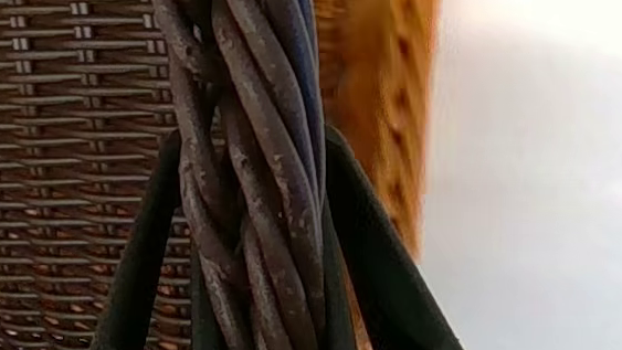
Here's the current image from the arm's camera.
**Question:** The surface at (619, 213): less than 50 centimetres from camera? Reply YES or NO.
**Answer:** YES

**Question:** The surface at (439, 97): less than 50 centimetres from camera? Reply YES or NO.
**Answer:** YES

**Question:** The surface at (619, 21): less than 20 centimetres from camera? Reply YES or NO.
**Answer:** NO

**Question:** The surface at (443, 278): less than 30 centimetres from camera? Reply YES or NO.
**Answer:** NO

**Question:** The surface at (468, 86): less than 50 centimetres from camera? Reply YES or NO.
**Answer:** YES

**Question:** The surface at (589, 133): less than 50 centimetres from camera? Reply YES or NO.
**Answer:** YES

